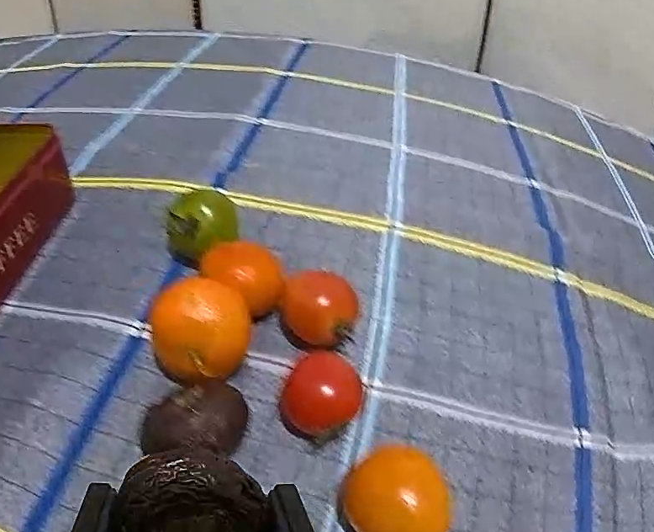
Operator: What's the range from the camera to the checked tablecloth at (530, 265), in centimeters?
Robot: 29.1cm from the camera.
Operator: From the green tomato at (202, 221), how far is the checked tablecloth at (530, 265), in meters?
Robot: Around 0.188m, point to point.
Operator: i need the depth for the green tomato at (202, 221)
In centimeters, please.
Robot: I'd say 23.5cm.
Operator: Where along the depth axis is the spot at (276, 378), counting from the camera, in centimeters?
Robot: It's roughly 20.9cm from the lens.
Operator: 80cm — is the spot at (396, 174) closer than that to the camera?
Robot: yes
